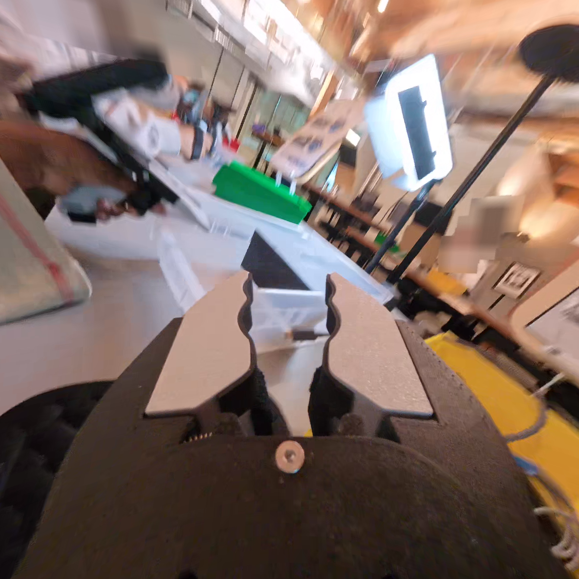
The spot at x=485, y=187 vs the spot at x=224, y=358: is the first one nearer the camera? (yes/no)
Answer: No
The spot at x=549, y=136 vs the spot at x=251, y=135: is the first one nearer the camera? (yes/no)
Answer: Yes
The spot at x=506, y=74 vs the spot at x=458, y=103: is the first one nearer the camera? (yes/no)
Answer: Yes
the depth at the spot at x=526, y=8? Tell me briefly.
Answer: The range from the camera to the spot at x=526, y=8 is 2.42 meters.
How far is it from the spot at x=458, y=103 over to the spot at x=549, y=136? Tell me briefly.
Answer: The Euclidean distance from the spot at x=458, y=103 to the spot at x=549, y=136 measures 1.68 meters.
